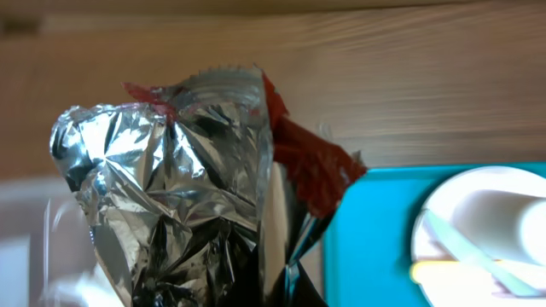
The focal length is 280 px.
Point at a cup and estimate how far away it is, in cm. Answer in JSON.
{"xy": [499, 217], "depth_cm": 25.3}
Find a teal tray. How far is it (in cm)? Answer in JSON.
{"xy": [368, 234], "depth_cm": 31.9}
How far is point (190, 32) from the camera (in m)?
0.36
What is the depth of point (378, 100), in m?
0.34
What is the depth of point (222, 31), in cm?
36.2
